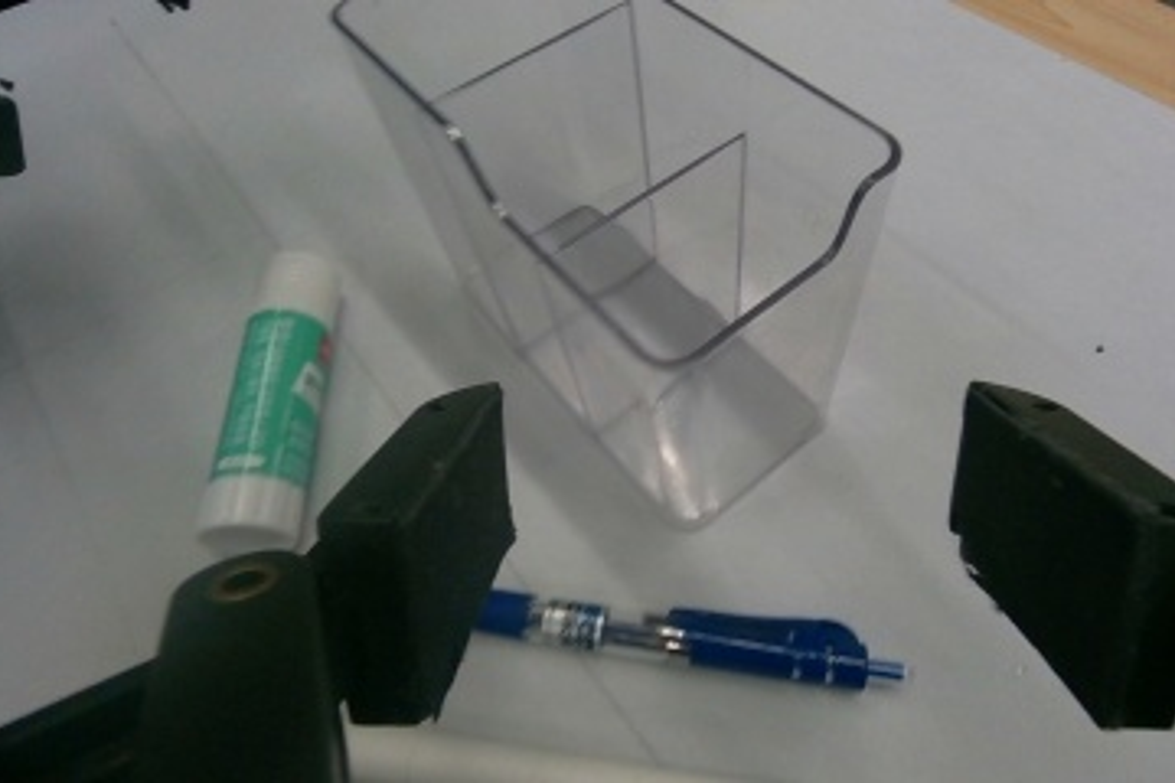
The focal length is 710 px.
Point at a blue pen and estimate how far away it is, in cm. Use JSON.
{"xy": [804, 650], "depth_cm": 17.2}
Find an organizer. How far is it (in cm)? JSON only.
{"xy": [628, 275], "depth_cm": 25.0}
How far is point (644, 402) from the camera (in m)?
0.142
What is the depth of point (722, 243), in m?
0.193
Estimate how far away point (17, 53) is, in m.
0.346
